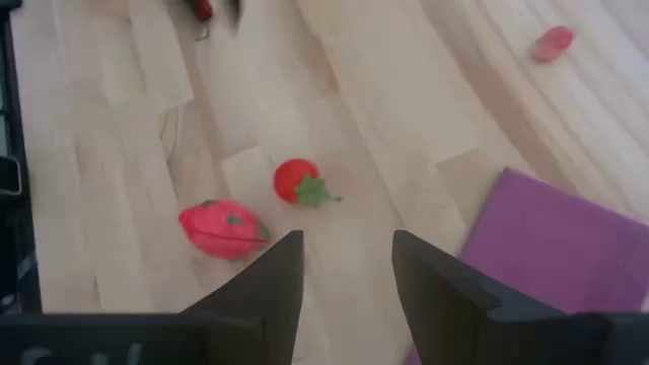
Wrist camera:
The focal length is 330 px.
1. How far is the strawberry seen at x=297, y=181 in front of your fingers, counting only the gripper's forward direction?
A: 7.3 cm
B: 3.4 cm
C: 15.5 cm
C
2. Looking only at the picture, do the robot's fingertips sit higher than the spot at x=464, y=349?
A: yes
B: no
A
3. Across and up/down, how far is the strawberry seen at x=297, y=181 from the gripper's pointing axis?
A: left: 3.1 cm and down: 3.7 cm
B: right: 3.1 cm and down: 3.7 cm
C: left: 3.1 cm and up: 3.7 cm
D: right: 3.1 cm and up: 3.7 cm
A
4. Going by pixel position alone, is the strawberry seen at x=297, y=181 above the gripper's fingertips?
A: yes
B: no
A
